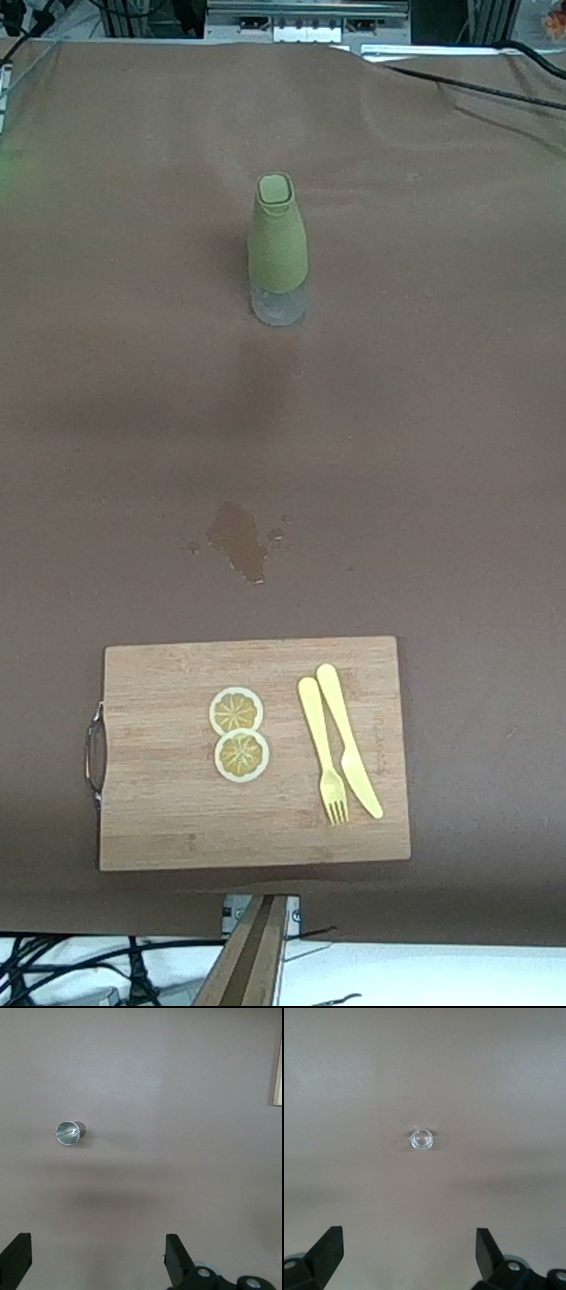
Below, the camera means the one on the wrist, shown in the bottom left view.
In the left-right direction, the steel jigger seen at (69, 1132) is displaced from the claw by 8.2 cm left.
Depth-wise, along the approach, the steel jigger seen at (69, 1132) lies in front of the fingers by 30.9 cm.
